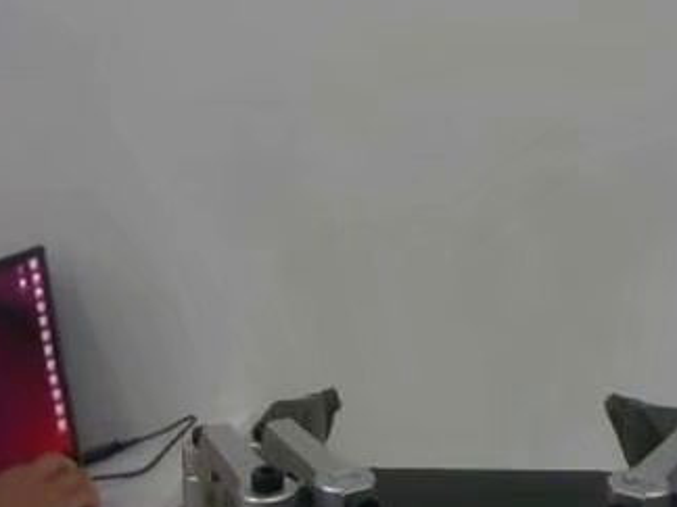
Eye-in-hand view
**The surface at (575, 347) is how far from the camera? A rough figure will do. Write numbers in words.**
Seventy centimetres.

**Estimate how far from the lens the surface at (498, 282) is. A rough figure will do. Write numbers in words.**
Seventy-two centimetres.

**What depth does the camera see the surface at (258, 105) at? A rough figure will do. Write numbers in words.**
Seventy-seven centimetres.

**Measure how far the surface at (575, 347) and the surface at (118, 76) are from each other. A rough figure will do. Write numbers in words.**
Fifty-nine centimetres.

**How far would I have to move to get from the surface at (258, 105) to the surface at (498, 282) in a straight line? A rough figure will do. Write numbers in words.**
Thirty-three centimetres.

